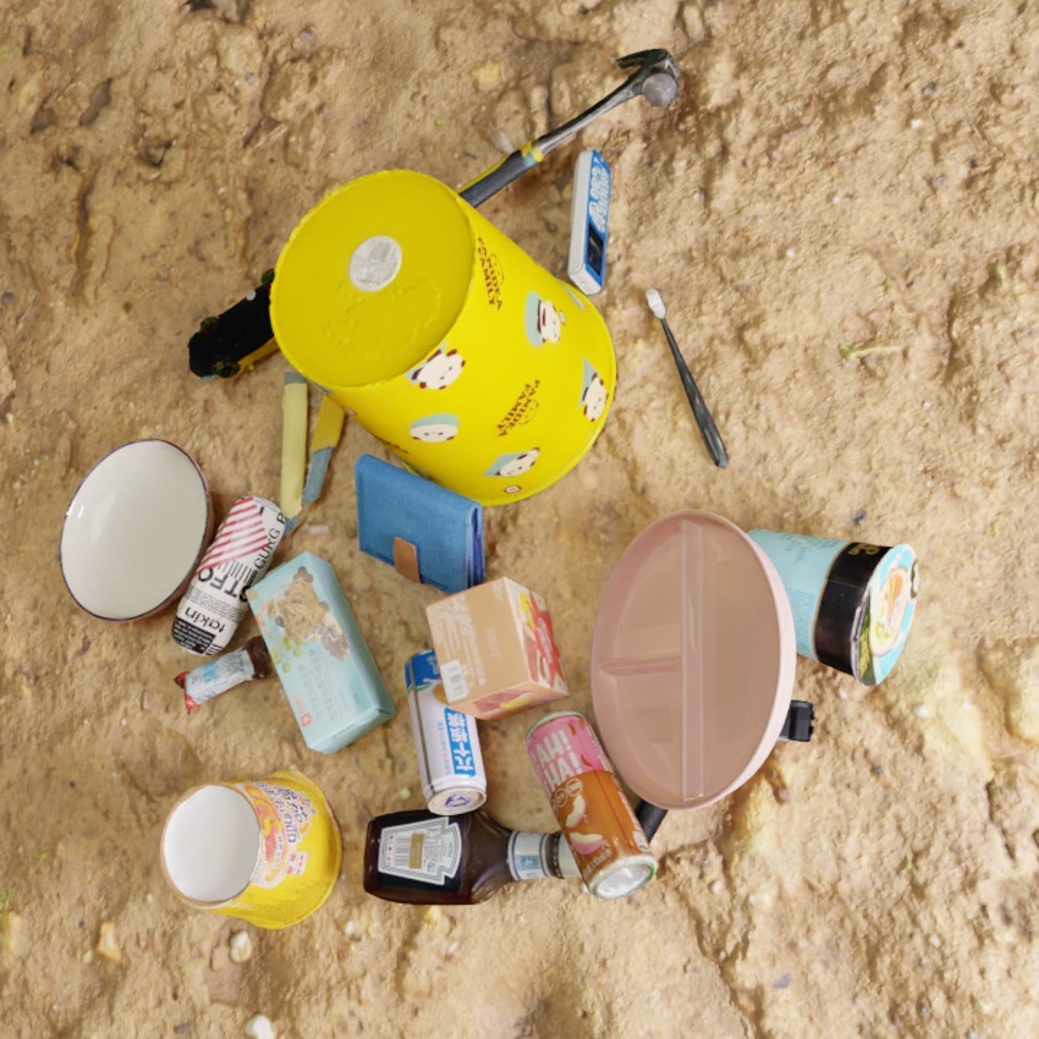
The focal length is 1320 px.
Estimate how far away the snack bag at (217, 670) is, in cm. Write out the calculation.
Edge pixels: (182, 691), (267, 653)
True span ≈ 9.0 cm
Span in the image = √((267 - 182)² + (691 - 653)²) = 93 px
Distance = focal length × true span / span in the image = 1320 × 9.0 / 93 = 127.7 cm
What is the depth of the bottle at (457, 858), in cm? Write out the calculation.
Edge pixels: (363, 857), (573, 857)
True span ≈ 17.5 cm
Span in the image = 573 - 363 = 210 px
Distance = focal length × true span / span in the image = 1320 × 17.5 / 210 = 110.0 cm
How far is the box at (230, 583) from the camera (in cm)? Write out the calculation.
Edge pixels: (266, 499), (189, 651)
True span ≈ 16.6 cm
Span in the image = √((266 - 189)² + (651 - 499)²) = 170 px
Distance = focal length × true span / span in the image = 1320 × 16.6 / 170 = 128.9 cm
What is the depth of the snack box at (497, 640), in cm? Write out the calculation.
Edge pixels: (476, 585), (510, 714)
True span ≈ 11.2 cm
Span in the image = √((510 - 476)² + (714 - 585)²) = 133 px
Distance = focal length × true span / span in the image = 1320 × 11.2 / 133 = 111.2 cm
